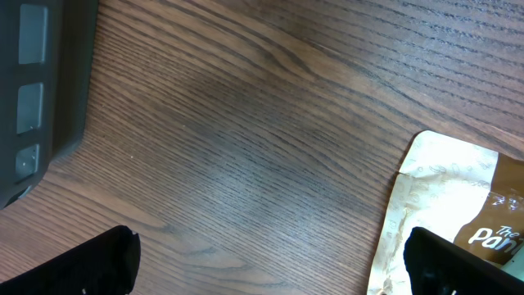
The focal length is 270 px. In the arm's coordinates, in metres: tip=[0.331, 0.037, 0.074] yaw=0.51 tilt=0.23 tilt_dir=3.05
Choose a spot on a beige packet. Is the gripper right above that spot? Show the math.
Beige packet: pixel (457, 192)
Where the gripper would land: (286, 161)
Offset right in the picture ~ 0.097 m
Offset up in the picture ~ -0.006 m
Picture right, in the arm's axes = (cos(yaw), sin(yaw)) = (cos(0.51), sin(0.51)) = (0.873, 0.488)
Picture up, in the arm's axes = (-sin(yaw), cos(yaw)) = (-0.488, 0.873)
Move = offset right * picture right + offset up * picture up = 0.097 * (0.873, 0.488) + (-0.006) * (-0.488, 0.873) = (0.088, 0.042) m
Target = tip + move = (0.331, 0.037) + (0.088, 0.042) = (0.419, 0.079) m
Length of the move = sqrt(0.088**2 + 0.042**2) = 0.098 m
Lined up (within 0.02 m)? 0.098 >= 0.02, so no
